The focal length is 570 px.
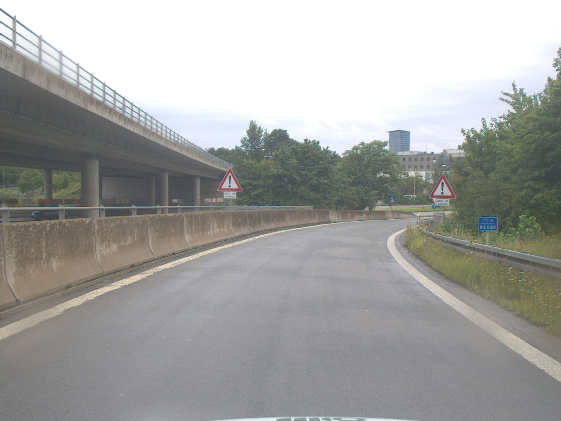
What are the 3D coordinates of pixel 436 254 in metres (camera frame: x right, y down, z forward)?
(4.26, 1.15, 15.37)

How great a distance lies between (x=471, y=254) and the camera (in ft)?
40.2

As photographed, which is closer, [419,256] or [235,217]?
[419,256]

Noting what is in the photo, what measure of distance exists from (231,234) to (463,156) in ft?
39.2

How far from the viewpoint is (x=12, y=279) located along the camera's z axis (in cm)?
751

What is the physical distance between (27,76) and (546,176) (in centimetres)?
1957

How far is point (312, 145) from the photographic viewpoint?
52.4 meters

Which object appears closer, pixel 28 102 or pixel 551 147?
pixel 551 147

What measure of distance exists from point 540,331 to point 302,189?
41681 mm

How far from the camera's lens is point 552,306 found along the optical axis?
783 cm

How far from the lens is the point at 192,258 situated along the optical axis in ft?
46.8

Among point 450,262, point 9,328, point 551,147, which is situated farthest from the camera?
point 551,147

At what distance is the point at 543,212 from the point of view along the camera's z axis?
69.7 feet

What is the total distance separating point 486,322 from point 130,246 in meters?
7.50

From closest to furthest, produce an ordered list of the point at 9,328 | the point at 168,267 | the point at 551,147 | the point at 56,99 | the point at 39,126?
the point at 9,328 < the point at 168,267 < the point at 551,147 < the point at 56,99 < the point at 39,126

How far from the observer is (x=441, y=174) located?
24.8 m

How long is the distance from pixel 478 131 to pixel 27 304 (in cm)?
2691

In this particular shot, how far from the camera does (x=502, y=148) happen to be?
25181 millimetres

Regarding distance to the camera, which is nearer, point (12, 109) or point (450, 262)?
point (450, 262)

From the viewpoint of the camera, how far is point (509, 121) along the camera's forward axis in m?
25.3

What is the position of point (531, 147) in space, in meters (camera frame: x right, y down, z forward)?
(9.65, -2.31, 21.61)

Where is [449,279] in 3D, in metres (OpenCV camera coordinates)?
(3.71, 1.44, 12.35)

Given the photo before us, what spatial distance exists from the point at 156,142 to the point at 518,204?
30.5 meters
